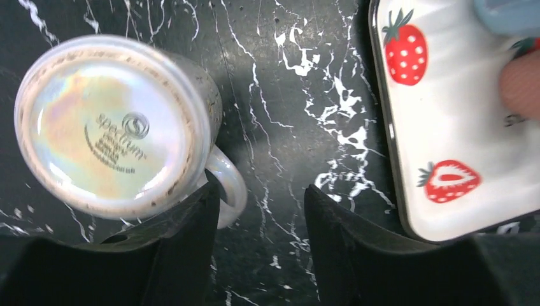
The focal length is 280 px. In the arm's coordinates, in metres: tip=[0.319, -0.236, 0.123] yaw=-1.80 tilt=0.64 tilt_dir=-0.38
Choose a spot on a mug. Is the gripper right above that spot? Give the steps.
Mug: pixel (118, 109)
Going straight down, the gripper lands at: (249, 147)
Gap right in the picture ≈ -0.064 m
Gap up in the picture ≈ 0.044 m
Picture right, in the arm's axes = (cos(yaw), sin(yaw)) = (cos(-1.80), sin(-1.80)) = (-0.227, -0.974)
Picture up, in the arm's axes = (-sin(yaw), cos(yaw)) = (0.974, -0.227)
Move = gap right × picture right + gap up × picture up = -0.064 × (-0.227, -0.974) + 0.044 × (0.974, -0.227) = (0.057, 0.052) m
New position = tip + move = (0.319, -0.236) + (0.057, 0.052) = (0.376, -0.184) m
Distance to move = √(0.057² + 0.052²) = 0.077 m
Lined up (within 0.02 m)? 0.077 ≥ 0.02, so no
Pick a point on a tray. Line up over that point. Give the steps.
Tray: pixel (465, 145)
Going straight down, the gripper lands at: (249, 147)
Gap right in the picture ≈ 0.210 m
Gap up in the picture ≈ -0.001 m
Picture right, in the arm's axes = (cos(yaw), sin(yaw)) = (cos(-1.80), sin(-1.80)) = (-0.227, -0.974)
Picture up, in the arm's axes = (-sin(yaw), cos(yaw)) = (0.974, -0.227)
Move = gap right × picture right + gap up × picture up = 0.210 × (-0.227, -0.974) + (-0.001) × (0.974, -0.227) = (-0.049, -0.204) m
New position = tip + move = (0.319, -0.236) + (-0.049, -0.204) = (0.270, -0.440) m
Distance to move = √((-0.049)² + (-0.204)²) = 0.210 m
Lined up already (within 0.02 m)? 0.210 ≥ 0.02, so no
